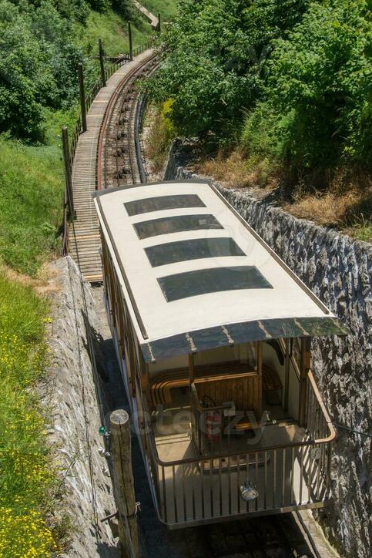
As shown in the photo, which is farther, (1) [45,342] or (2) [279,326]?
(1) [45,342]

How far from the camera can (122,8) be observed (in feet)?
169

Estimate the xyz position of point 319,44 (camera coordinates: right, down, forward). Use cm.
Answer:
(253, -445, 1061)

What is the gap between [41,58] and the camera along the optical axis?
2969 centimetres

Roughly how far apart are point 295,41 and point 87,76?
1030 inches

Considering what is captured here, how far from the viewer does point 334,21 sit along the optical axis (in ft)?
32.8

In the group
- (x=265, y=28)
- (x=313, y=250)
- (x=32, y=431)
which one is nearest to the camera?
(x=32, y=431)

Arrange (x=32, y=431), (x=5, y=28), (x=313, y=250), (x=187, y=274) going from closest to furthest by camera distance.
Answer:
1. (x=32, y=431)
2. (x=187, y=274)
3. (x=313, y=250)
4. (x=5, y=28)

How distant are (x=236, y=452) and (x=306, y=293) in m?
2.20

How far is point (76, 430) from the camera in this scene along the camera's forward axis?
24.7ft

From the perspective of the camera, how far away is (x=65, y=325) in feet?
31.9

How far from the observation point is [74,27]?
42461 millimetres

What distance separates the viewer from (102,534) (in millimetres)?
6543

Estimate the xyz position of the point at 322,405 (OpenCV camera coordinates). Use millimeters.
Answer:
(1733, 1607, 7371)

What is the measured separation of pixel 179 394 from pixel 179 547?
2201mm

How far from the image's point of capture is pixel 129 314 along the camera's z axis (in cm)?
734

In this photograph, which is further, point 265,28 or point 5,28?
point 5,28

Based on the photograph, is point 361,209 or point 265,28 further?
point 265,28

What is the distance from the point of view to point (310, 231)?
961 centimetres

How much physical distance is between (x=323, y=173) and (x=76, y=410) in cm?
661

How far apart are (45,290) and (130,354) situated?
292 cm

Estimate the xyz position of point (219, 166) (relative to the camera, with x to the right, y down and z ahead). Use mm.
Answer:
(929, -3097, 15463)

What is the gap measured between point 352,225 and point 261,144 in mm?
5601
